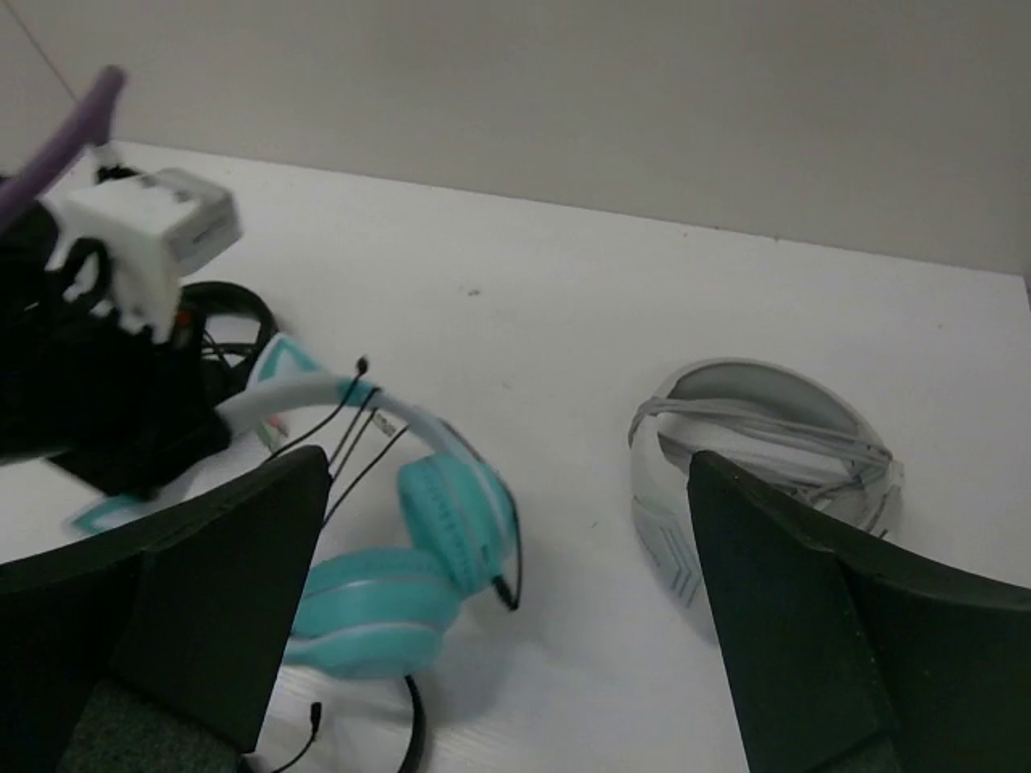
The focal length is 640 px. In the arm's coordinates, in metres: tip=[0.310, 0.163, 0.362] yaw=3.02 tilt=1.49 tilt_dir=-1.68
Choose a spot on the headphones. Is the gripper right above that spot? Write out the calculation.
Headphones: pixel (767, 403)
Spot straight below the gripper: (564, 701)
Offset right in the picture ≈ 0.171 m
Offset up in the picture ≈ 0.212 m
Picture right, in the arm's axes = (cos(yaw), sin(yaw)) = (cos(3.02), sin(3.02)) = (-0.993, 0.121)
Picture up, in the arm's axes = (-sin(yaw), cos(yaw)) = (-0.121, -0.993)
Move = offset right × picture right + offset up × picture up = 0.171 × (-0.993, 0.121) + 0.212 × (-0.121, -0.993) = (-0.195, -0.190) m
Goal = tip + move = (0.310, 0.163) + (-0.195, -0.190) = (0.115, -0.027) m
Distance to move = √((-0.195)² + (-0.190)²) = 0.272 m
Lined up (within 0.02 m)? 0.272 ≥ 0.02, so no
